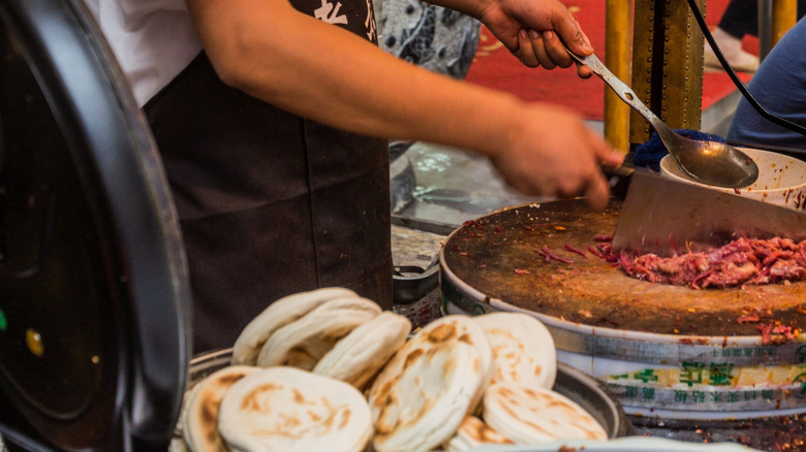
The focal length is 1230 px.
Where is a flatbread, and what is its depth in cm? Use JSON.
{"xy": [280, 320], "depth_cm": 98.2}
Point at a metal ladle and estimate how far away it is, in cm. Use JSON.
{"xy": [681, 147], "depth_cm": 141.8}
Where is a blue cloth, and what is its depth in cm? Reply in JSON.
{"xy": [659, 149], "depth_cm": 146.6}
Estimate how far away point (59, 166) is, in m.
0.870
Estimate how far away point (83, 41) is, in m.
0.851
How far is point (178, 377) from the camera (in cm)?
86.9
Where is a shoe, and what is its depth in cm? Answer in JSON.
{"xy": [729, 54], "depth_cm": 378.3}
